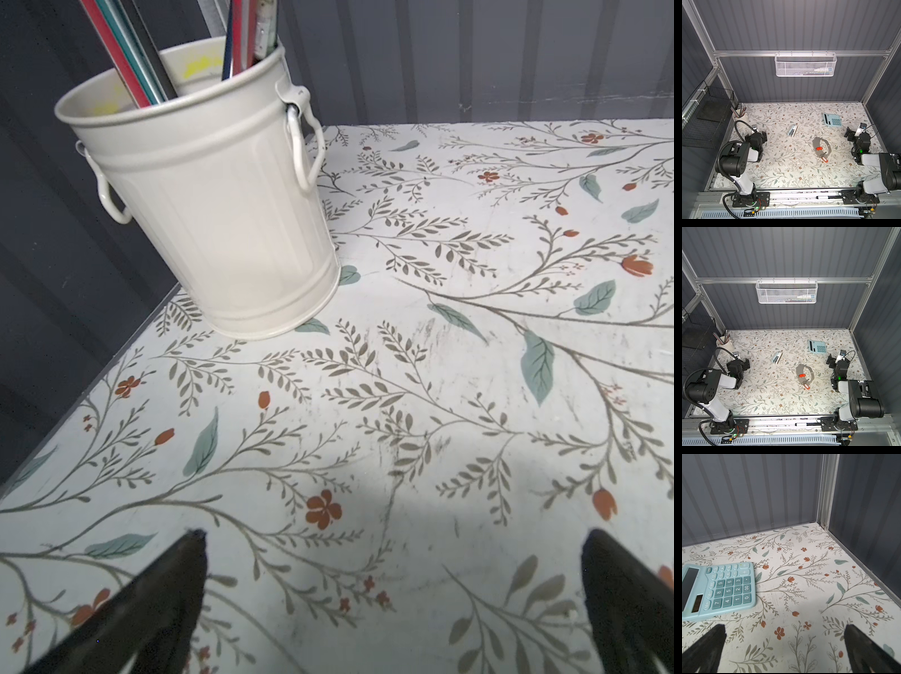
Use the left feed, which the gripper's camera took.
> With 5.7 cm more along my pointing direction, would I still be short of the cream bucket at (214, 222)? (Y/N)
Y
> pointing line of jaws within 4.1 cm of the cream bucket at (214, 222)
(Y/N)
N
